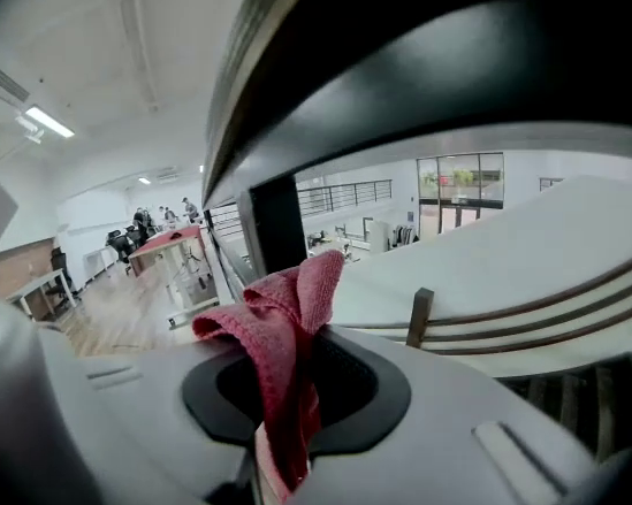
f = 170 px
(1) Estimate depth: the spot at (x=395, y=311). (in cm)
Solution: 177.2 cm
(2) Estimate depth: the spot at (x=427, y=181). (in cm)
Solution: 569.1 cm
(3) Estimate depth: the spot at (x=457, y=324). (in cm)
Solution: 122.9 cm
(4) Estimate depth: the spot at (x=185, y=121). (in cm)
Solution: 246.6 cm
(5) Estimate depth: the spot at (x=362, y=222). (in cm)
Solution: 866.1 cm
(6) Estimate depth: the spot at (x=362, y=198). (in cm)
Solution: 606.5 cm
